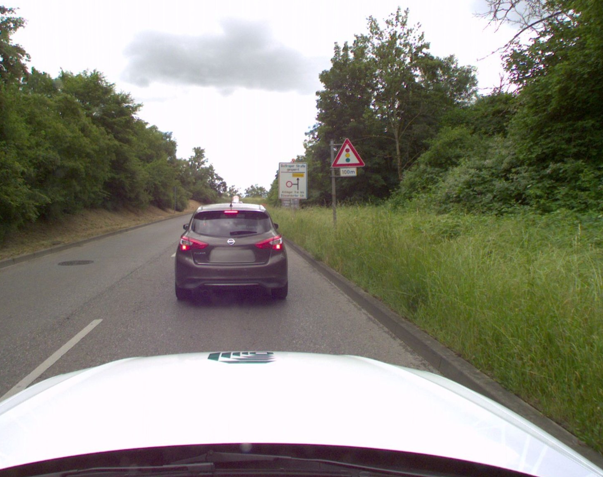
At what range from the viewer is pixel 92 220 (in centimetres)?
1982

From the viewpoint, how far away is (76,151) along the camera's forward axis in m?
14.0

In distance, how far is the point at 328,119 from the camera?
29.8 metres

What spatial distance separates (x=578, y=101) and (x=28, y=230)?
20.0 m

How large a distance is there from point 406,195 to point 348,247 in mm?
15246

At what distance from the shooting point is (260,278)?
19.4 ft

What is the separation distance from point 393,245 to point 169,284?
3.95 metres

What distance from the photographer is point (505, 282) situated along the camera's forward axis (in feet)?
14.4

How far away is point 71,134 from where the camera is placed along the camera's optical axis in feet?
44.9

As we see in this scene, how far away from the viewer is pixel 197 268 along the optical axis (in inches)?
229

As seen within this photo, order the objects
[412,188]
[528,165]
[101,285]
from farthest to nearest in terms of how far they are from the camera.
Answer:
1. [412,188]
2. [528,165]
3. [101,285]

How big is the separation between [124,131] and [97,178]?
8.89 m

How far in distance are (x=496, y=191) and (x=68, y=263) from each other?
13.7m

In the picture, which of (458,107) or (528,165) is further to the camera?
(458,107)

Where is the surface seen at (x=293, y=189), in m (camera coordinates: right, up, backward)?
(-0.62, 2.73, -22.33)

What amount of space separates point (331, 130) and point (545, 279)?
2800 cm

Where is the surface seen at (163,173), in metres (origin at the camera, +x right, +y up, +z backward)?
(-11.95, 5.45, -32.70)

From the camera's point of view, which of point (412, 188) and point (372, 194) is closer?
point (412, 188)

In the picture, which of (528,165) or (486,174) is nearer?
(528,165)

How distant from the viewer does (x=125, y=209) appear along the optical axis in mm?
28094

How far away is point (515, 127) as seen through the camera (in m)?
15.6

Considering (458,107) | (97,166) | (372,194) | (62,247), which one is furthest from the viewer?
(458,107)

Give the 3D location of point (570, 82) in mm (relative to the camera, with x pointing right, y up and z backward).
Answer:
(7729, 4585, -12906)
